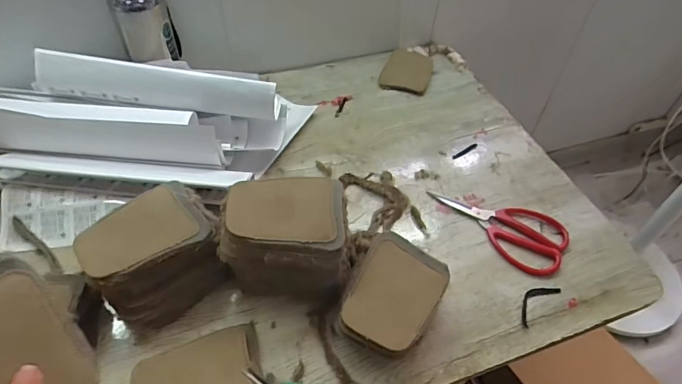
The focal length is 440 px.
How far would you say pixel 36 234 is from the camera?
1.851ft

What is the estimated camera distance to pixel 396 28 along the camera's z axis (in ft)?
2.786

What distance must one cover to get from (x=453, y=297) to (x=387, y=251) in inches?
4.18

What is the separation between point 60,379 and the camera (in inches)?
13.16

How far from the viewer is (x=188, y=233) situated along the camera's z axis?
0.480 m

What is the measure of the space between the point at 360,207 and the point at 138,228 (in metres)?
0.290

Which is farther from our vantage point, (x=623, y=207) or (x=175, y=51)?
(x=623, y=207)

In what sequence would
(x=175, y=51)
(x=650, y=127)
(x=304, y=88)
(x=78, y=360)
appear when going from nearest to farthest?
(x=78, y=360), (x=175, y=51), (x=304, y=88), (x=650, y=127)

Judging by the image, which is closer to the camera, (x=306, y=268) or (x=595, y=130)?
(x=306, y=268)

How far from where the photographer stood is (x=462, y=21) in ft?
3.585

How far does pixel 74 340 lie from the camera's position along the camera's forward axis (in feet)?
1.148

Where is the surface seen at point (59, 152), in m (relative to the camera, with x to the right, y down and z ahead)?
(-0.409, -0.057, 0.644)

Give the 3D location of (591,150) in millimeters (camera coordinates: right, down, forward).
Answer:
(845, -139, 1494)

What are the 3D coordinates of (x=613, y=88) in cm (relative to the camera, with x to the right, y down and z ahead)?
(83.5, -31.8, 135.6)

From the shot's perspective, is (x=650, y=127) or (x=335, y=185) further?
(x=650, y=127)

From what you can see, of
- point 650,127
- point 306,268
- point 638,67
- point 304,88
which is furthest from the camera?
point 650,127

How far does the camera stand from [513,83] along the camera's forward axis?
117.6cm

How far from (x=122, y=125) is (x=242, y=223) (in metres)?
0.278

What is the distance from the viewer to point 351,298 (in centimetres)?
47.8

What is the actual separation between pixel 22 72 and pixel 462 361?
78.3 cm

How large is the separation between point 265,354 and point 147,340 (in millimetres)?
132

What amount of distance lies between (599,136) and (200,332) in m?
1.446

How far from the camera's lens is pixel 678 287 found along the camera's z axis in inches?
43.37
